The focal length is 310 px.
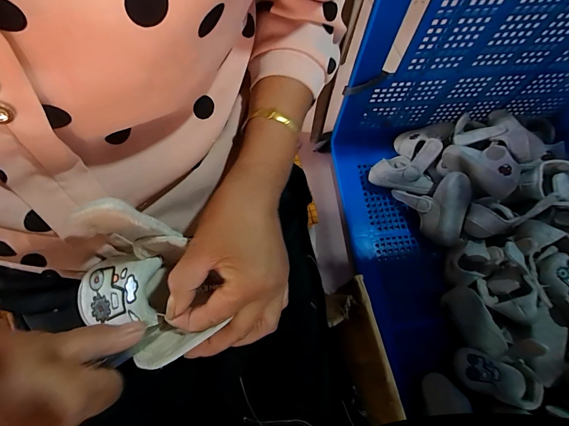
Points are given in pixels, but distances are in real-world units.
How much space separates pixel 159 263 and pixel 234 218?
0.092 m

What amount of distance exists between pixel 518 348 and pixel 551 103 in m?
0.544

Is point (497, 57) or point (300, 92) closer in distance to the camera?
point (300, 92)

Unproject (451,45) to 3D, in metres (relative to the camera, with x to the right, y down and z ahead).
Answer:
(0.280, -0.281, 0.513)

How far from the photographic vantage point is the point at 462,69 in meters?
0.567

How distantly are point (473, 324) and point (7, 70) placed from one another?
2.403ft

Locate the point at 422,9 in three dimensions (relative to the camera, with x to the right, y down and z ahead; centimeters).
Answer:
(20.3, -30.0, 45.0)

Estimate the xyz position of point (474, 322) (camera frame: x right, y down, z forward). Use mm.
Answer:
(372, 215, 598)

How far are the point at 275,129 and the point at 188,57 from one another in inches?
3.48

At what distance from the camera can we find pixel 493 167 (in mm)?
613

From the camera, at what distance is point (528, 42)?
522mm

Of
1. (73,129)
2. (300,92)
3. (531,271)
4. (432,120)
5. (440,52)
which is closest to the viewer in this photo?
(73,129)

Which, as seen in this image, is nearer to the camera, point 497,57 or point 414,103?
point 497,57

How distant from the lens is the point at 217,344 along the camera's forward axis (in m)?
0.224

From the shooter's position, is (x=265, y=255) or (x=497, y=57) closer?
(x=265, y=255)

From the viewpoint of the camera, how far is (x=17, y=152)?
0.162 meters

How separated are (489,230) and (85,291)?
679 millimetres

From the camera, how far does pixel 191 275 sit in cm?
21.0

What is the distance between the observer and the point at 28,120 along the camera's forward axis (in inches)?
5.86

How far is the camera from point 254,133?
0.767 feet

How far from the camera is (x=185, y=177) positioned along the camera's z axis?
0.254 meters

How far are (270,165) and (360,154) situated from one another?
0.579 meters

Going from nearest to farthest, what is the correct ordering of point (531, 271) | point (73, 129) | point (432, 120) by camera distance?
1. point (73, 129)
2. point (531, 271)
3. point (432, 120)
